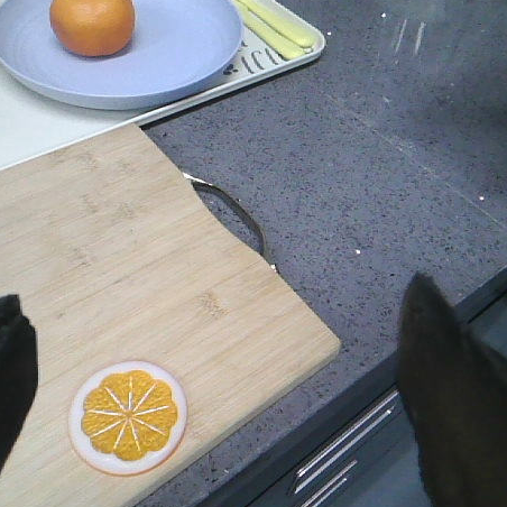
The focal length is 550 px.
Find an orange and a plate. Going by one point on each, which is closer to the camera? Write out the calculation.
Orange: pixel (91, 8), depth ≈ 46.4 cm
Plate: pixel (186, 39), depth ≈ 54.3 cm
Comparison: 46.4 < 54.3
Closer to the camera: orange
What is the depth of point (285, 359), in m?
0.307
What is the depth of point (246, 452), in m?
0.285
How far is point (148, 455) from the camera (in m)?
0.265
